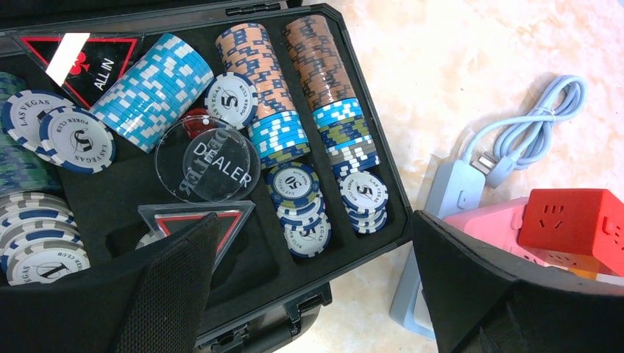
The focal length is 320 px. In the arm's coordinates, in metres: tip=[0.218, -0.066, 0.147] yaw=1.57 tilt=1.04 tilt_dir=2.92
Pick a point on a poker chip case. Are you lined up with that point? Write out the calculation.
Poker chip case: at (221, 287)
Spot straight below the gripper: (277, 218)
Offset right in the picture: about -0.036 m
Offset up in the picture: about -0.047 m
Picture right, in the arm's axes = (cos(yaw), sin(yaw)) = (cos(1.57), sin(1.57)) = (0.001, 1.000)
Picture up, in the arm's axes = (-sin(yaw), cos(yaw)) = (-1.000, 0.001)
Move = offset right * picture right + offset up * picture up = -0.036 * (0.001, 1.000) + (-0.047) * (-1.000, 0.001) = (0.047, -0.036) m
New position = tip + move = (0.218, -0.066) + (0.047, -0.036) = (0.265, -0.102) m
Distance to move = sqrt(0.047^2 + (-0.036)^2) = 0.059 m
Lined up (within 0.02 m)? 0.059 >= 0.02, so no
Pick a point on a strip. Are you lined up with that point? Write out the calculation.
Strip: at (449, 195)
Spot straight below the gripper: (277, 218)
Offset right in the picture: about 0.184 m
Offset up in the picture: about 0.023 m
Picture right, in the arm's axes = (cos(yaw), sin(yaw)) = (cos(1.57), sin(1.57)) = (0.001, 1.000)
Picture up, in the arm's axes = (-sin(yaw), cos(yaw)) = (-1.000, 0.001)
Move = offset right * picture right + offset up * picture up = 0.184 * (0.001, 1.000) + 0.023 * (-1.000, 0.001) = (-0.023, 0.184) m
New position = tip + move = (0.218, -0.066) + (-0.023, 0.184) = (0.195, 0.118) m
Distance to move = sqrt((-0.023)^2 + 0.184^2) = 0.185 m
Lined up (within 0.02 m)? 0.185 >= 0.02, so no
